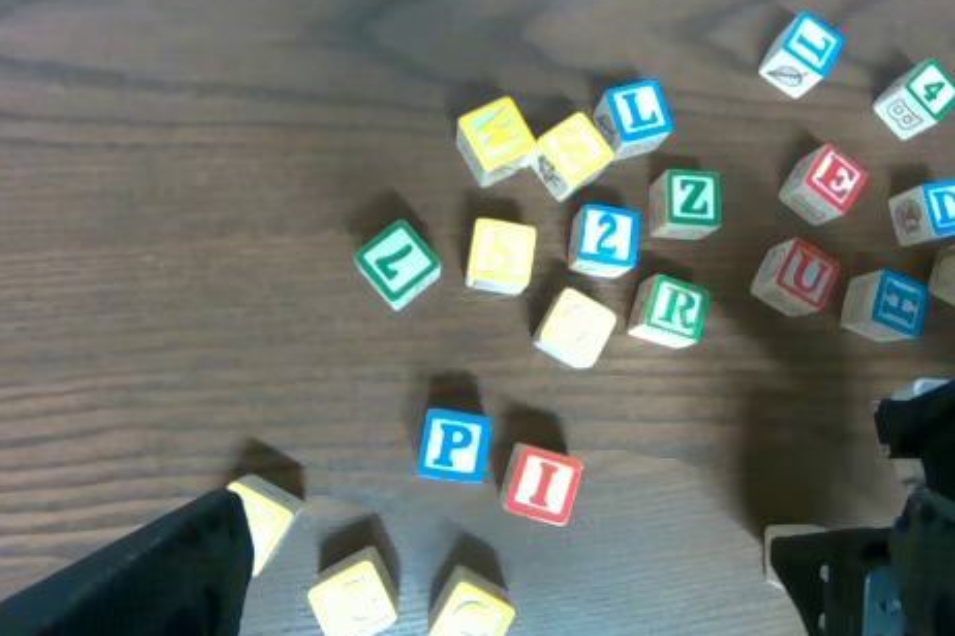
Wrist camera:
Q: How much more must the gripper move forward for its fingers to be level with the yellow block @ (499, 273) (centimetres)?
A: The yellow block @ (499, 273): 22.7 cm.
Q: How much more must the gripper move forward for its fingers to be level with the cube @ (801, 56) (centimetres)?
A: The cube @ (801, 56): 33.0 cm.
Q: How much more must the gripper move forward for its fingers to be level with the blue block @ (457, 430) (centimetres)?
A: The blue block @ (457, 430): 18.1 cm.
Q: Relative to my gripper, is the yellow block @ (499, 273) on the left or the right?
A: Easy: left.
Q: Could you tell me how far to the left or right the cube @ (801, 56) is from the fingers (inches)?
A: Looks like 5.3 in right.
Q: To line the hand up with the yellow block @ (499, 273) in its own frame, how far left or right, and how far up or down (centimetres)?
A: The gripper should go 3.2 cm left and 6.3 cm down.
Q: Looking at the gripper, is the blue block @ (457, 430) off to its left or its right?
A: Left, as far as I can tell.
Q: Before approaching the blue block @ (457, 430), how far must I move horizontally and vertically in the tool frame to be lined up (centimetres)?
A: The alignment correction needed for the blue block @ (457, 430) in gripper coordinates is 4.9 cm left and 12.2 cm down.
